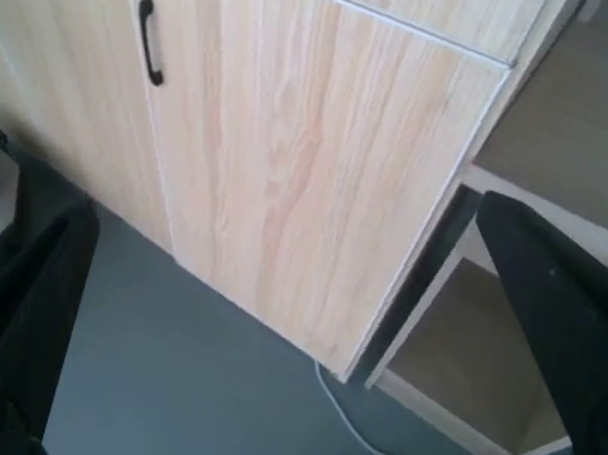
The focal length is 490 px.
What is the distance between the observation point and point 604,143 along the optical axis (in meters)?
0.55

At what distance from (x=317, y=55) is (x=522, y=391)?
0.80m

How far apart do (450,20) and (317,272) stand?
445 millimetres

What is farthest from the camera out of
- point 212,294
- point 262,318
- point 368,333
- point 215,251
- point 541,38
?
point 212,294

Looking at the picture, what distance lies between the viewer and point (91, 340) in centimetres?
103.7

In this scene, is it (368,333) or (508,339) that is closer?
(368,333)

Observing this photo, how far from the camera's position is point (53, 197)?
120.5 cm

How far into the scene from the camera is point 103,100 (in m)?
0.80

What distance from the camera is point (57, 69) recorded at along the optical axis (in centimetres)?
82.4

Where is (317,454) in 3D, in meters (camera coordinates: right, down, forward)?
(0.030, 0.452, 0.976)

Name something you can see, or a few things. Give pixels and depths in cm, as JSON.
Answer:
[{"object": "black handle", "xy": [150, 42], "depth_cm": 63.3}, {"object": "pale wooden cabinet door", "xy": [330, 179], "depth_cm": 62.5}]

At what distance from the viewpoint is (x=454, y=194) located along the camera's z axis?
1.798ft

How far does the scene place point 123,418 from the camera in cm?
95.3

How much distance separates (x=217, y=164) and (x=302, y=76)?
24.1 cm

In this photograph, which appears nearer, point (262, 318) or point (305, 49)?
point (305, 49)

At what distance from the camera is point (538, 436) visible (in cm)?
89.4

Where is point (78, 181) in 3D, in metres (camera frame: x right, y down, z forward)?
(-0.523, -0.106, 1.106)

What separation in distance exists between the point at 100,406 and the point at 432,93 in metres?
0.87
